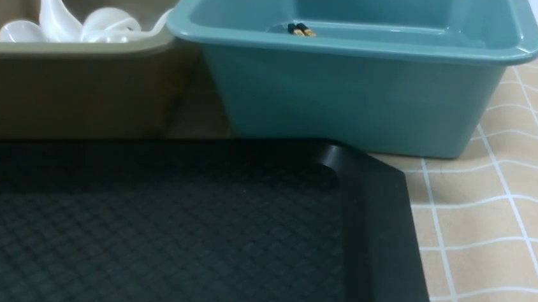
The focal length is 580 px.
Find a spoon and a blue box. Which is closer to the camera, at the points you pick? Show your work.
Spoon: at (19, 31), depth: about 50.8 cm
Blue box: at (381, 85), depth: about 37.0 cm
Comparison: 37.0 < 50.8
Closer: blue box
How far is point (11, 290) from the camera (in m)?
0.314
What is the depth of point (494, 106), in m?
0.488
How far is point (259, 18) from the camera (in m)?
0.545
